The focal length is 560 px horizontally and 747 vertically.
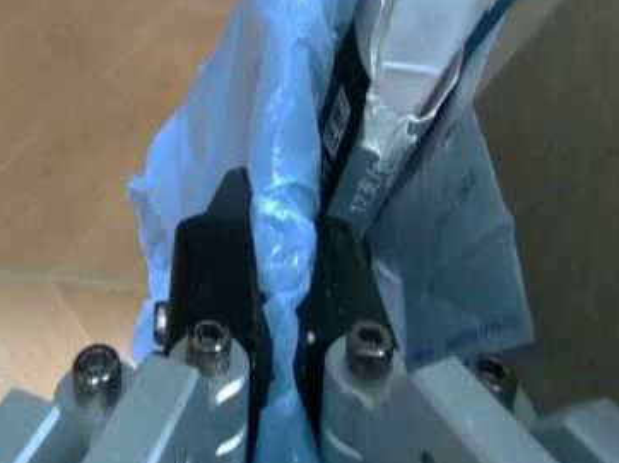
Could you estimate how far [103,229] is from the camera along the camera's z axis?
0.865 meters

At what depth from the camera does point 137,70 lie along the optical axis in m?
0.946

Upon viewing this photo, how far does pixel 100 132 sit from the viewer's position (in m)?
0.891

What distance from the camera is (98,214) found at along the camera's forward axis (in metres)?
0.865

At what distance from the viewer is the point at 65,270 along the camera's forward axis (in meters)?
0.824

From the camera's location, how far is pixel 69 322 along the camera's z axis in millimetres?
812

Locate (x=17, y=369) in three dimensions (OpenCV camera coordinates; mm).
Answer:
(-425, 154, 761)

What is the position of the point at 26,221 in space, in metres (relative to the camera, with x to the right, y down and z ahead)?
(-0.438, -0.011, 0.806)

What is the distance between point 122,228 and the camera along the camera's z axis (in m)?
0.879

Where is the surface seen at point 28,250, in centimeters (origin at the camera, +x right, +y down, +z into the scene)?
(-43.1, 2.3, 80.0)

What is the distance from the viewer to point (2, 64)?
0.829 m

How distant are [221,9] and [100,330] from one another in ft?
1.693

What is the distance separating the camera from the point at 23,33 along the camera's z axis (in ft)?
2.804
